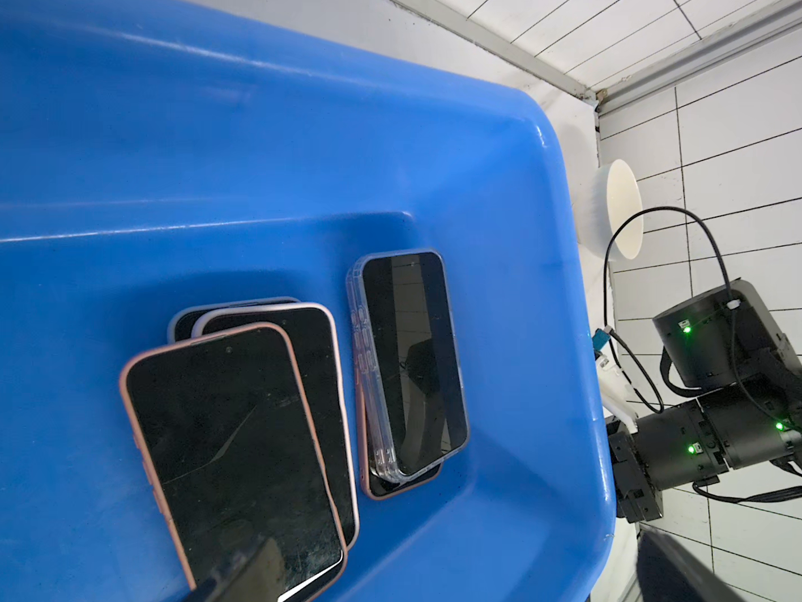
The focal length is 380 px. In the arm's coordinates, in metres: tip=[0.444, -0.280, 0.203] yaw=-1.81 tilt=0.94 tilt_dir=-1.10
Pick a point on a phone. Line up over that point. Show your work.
Phone: pixel (212, 394)
Going straight down, the gripper lands at: (242, 458)
Error right in the picture ≈ -0.016 m
Error up in the picture ≈ 0.031 m
Picture right, in the arm's axes = (cos(yaw), sin(yaw)) = (cos(-1.81), sin(-1.81)) = (-0.237, -0.972)
Picture up, in the arm's axes = (-sin(yaw), cos(yaw)) = (0.972, -0.237)
Move = error right * picture right + error up * picture up = -0.016 * (-0.237, -0.972) + 0.031 * (0.972, -0.237) = (0.034, 0.008) m
New position = tip + move = (0.444, -0.280) + (0.034, 0.008) = (0.478, -0.272) m
Length of the move = sqrt(0.034^2 + 0.008^2) = 0.035 m
Already lined up (within 0.02 m)? 0.035 >= 0.02, so no
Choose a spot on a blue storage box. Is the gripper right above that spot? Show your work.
Blue storage box: pixel (144, 157)
Going straight down, the gripper lands at: (242, 458)
Error right in the picture ≈ -0.051 m
Error up in the picture ≈ 0.117 m
Picture right, in the arm's axes = (cos(yaw), sin(yaw)) = (cos(-1.81), sin(-1.81)) = (-0.237, -0.972)
Picture up, in the arm's axes = (-sin(yaw), cos(yaw)) = (0.972, -0.237)
Move = error right * picture right + error up * picture up = -0.051 * (-0.237, -0.972) + 0.117 * (0.972, -0.237) = (0.126, 0.022) m
New position = tip + move = (0.444, -0.280) + (0.126, 0.022) = (0.570, -0.258) m
Length of the move = sqrt(0.126^2 + 0.022^2) = 0.128 m
Lined up (within 0.02 m)? 0.128 >= 0.02, so no
